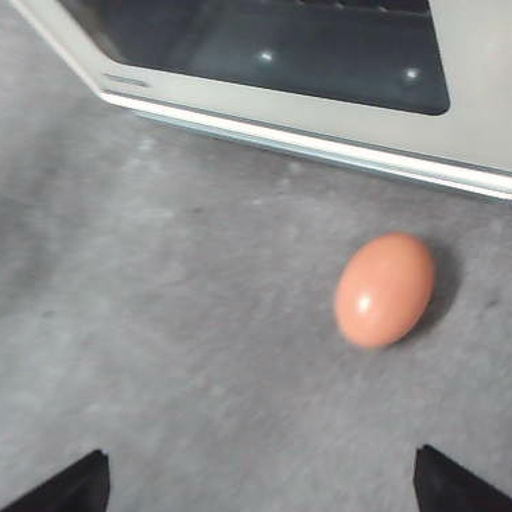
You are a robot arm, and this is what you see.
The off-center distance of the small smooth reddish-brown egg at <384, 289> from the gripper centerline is 57 mm to the right.
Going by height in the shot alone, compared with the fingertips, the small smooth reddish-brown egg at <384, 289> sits higher.
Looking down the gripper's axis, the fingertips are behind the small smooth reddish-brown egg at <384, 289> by 165 mm.
